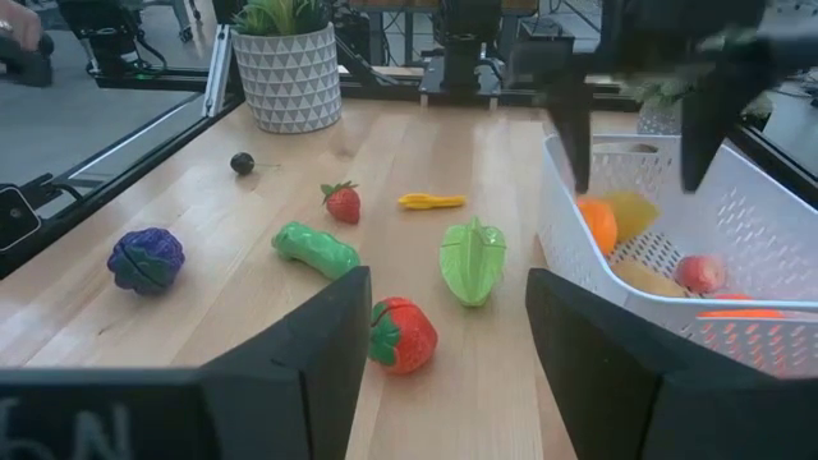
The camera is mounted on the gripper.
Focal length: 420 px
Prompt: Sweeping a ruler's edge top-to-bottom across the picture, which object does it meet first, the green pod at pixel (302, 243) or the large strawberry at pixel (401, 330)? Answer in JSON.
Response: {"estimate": "the green pod"}

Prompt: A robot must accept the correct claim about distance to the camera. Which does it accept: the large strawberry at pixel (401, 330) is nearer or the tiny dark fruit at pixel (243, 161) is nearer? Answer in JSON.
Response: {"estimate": "the large strawberry is nearer"}

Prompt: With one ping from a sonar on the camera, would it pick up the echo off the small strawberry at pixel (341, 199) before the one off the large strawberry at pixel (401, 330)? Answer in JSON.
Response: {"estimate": "no"}

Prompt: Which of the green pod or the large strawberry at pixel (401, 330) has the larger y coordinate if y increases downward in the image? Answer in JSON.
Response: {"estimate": "the large strawberry"}

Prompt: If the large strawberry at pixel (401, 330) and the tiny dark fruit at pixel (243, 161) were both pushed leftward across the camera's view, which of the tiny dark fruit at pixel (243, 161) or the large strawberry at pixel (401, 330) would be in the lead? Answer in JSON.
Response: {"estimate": "the tiny dark fruit"}

